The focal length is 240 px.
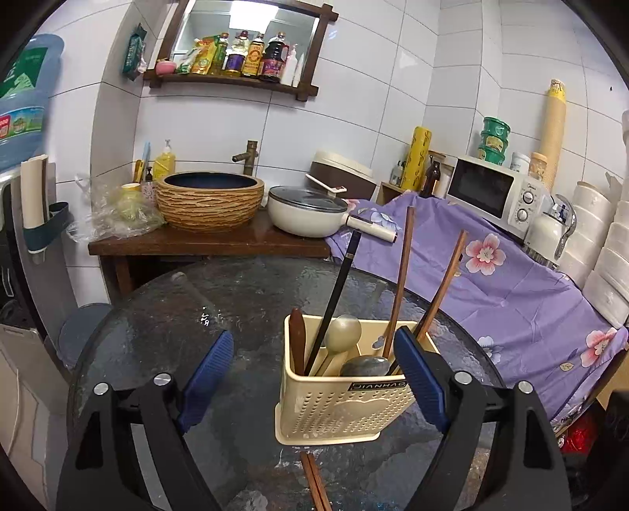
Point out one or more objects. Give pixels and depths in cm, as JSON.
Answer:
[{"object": "purple flowered cloth", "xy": [511, 287], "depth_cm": 59.3}, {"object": "cream utensil holder", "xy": [346, 397], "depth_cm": 17.4}]

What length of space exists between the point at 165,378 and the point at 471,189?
1.145 meters

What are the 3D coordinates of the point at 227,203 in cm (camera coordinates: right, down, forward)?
(-24.6, -17.5, 64.1)

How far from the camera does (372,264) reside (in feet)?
2.595

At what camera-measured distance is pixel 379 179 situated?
126.4cm

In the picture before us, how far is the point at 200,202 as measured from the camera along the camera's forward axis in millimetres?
602

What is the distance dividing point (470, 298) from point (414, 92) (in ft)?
3.842

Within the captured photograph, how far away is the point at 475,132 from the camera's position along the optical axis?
34.37 inches

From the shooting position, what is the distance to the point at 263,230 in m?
0.791

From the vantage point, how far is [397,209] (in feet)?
3.471

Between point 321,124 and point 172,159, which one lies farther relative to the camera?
point 321,124

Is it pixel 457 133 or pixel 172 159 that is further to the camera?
pixel 457 133

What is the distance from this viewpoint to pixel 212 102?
0.786m

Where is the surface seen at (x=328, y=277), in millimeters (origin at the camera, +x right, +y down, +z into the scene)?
(36, 33, 613)

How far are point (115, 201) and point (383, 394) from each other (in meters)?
0.802

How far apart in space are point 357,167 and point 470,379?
104.0 centimetres

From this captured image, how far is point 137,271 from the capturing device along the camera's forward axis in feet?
2.119
